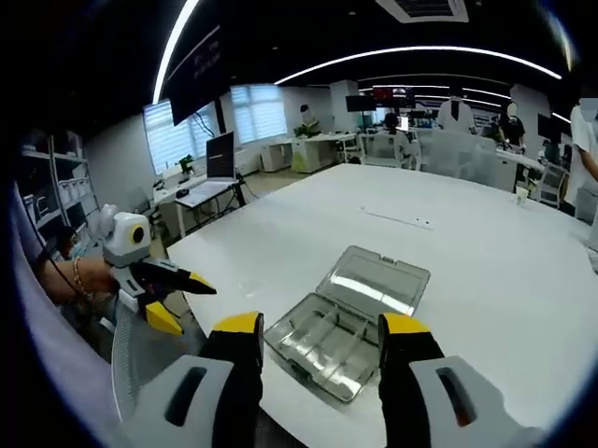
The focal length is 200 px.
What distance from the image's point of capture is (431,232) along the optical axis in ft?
1.603

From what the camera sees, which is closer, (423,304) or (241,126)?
(423,304)

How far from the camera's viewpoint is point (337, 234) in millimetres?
551

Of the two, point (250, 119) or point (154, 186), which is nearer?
point (154, 186)

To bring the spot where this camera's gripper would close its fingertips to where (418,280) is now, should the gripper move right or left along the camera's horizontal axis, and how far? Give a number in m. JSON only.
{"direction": "right", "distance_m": 0.156}

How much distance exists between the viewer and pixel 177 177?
2049 mm

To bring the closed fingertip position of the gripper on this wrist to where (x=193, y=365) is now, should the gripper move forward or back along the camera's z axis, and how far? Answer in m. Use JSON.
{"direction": "back", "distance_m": 0.081}

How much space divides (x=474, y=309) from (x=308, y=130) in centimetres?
464.6

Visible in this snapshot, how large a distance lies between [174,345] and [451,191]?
1.046 metres

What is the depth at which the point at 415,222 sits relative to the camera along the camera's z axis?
54.6 centimetres

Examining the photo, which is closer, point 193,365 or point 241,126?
point 193,365

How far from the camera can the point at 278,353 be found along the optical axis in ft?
0.750

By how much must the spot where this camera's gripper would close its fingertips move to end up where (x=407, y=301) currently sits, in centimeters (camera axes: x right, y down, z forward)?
(13.1, 5.7, 13.3)

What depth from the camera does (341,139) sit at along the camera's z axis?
3.447 m

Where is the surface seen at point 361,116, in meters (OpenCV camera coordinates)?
(0.984, -2.351, 3.578)

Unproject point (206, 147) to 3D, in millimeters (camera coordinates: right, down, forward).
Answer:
(-620, -470, 948)

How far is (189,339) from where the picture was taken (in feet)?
0.863

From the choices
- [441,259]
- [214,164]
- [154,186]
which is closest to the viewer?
[441,259]

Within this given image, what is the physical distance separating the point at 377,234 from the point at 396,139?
1801mm

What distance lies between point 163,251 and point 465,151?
3341 mm

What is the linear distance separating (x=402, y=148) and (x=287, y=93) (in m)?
4.377

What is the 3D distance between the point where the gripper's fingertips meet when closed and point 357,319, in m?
0.169

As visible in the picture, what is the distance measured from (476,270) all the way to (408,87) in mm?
2880

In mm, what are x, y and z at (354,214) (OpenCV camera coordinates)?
(134, -46, 647)

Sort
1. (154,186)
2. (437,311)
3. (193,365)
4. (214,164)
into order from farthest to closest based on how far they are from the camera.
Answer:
1. (154,186)
2. (214,164)
3. (437,311)
4. (193,365)

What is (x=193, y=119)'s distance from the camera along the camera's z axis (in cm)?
331.8

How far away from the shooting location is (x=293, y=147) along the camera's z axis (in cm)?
396.6
